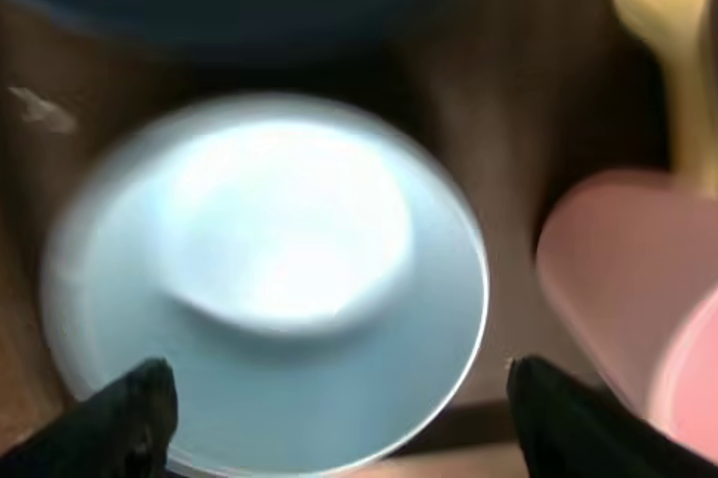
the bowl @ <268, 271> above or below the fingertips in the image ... above
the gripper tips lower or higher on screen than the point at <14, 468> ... higher
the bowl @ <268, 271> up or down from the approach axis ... down
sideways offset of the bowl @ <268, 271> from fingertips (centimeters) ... left: 3
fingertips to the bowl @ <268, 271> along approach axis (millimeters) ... 88
